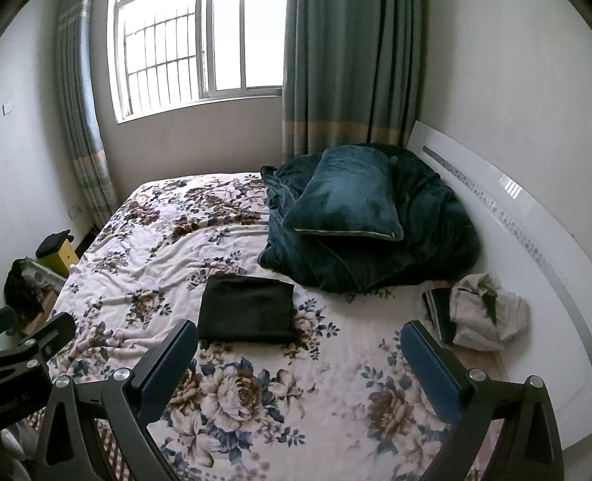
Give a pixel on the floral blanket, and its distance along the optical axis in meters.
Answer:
149,259, 0.87 m
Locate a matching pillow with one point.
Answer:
344,195
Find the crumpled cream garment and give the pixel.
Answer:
485,311
